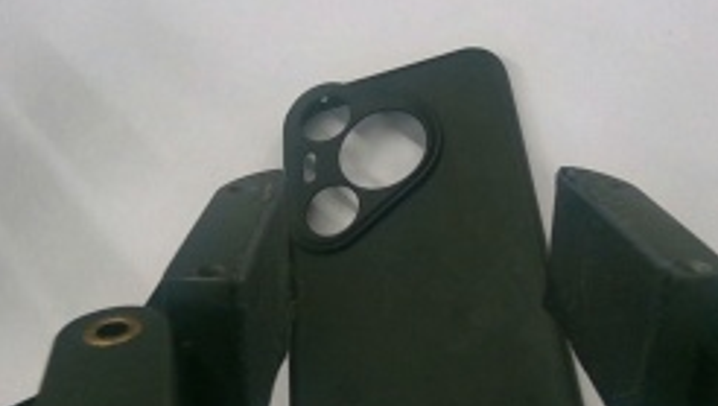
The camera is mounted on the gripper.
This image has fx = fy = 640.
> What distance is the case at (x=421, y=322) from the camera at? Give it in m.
I'd say 0.172 meters.
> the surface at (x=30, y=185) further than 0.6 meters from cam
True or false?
False
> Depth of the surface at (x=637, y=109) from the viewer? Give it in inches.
7.5 inches from the camera.
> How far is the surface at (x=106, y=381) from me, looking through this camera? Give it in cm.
It's roughly 6.5 centimeters from the lens.
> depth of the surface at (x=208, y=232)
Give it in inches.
Roughly 3.5 inches from the viewpoint.
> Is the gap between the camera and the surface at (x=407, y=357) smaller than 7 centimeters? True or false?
False
